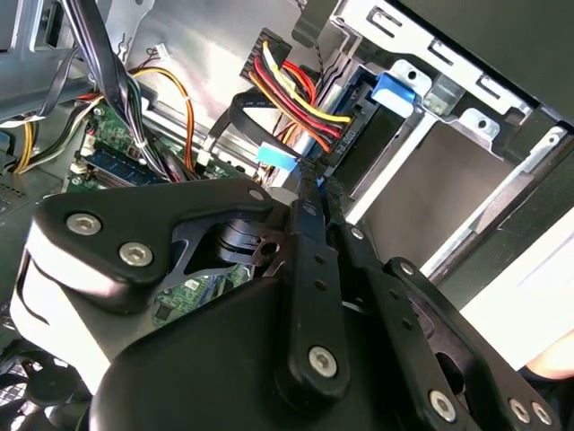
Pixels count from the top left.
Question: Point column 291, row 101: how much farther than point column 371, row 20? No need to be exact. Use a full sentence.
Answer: Along the optical axis, point column 291, row 101 lies beyond point column 371, row 20 by 3 cm.

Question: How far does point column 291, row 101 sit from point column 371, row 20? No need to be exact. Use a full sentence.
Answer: distance from point column 371, row 20 to point column 291, row 101 is roughly 4 cm

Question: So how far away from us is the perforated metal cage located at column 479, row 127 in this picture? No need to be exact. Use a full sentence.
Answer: The camera sees the perforated metal cage located at column 479, row 127 at a depth of 14 cm.

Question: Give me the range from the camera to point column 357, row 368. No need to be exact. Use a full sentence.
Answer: The range from the camera to point column 357, row 368 is 7 cm.

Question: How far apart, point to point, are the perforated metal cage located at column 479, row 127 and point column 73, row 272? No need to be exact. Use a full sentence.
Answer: Measured point to point, the perforated metal cage located at column 479, row 127 and point column 73, row 272 are 15 cm apart.

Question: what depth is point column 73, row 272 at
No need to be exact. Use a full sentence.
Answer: The distance from the camera to point column 73, row 272 is 7 cm.

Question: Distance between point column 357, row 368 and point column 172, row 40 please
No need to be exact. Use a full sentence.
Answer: In the real scene, point column 357, row 368 and point column 172, row 40 are separated by 29 cm, point to point.

